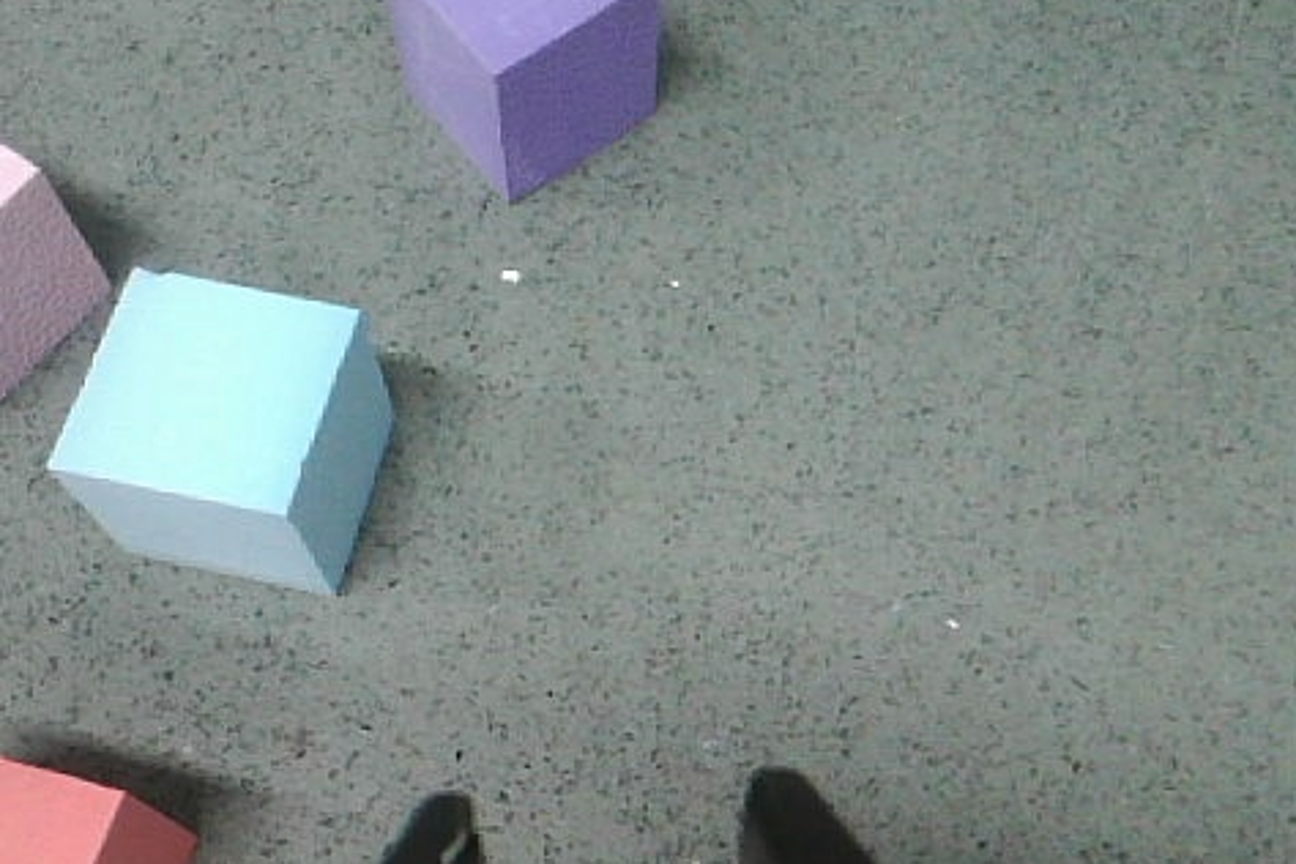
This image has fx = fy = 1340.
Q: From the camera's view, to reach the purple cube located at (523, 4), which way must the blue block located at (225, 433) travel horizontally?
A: Right.
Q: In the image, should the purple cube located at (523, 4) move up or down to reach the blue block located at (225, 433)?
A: Down.
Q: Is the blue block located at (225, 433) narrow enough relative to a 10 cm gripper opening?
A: Yes.
